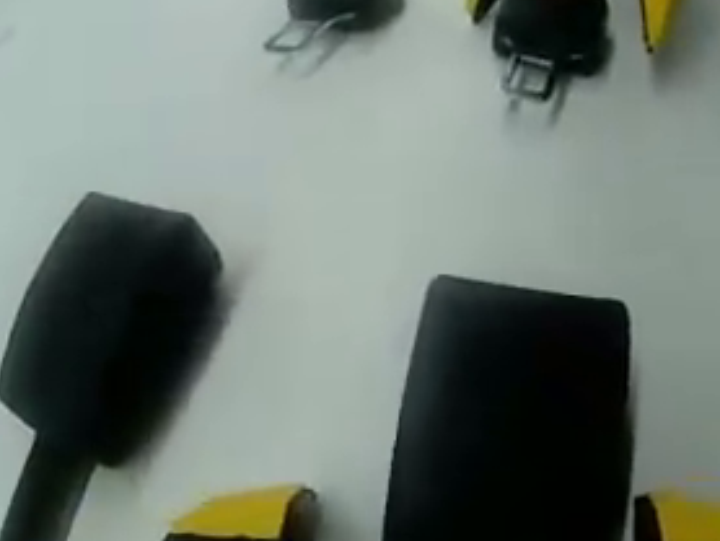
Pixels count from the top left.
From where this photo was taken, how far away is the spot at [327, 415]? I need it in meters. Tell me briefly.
Roughly 0.140m.
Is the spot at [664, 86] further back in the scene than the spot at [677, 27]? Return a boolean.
false
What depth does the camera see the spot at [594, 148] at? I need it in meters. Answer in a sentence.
It's 0.188m away.
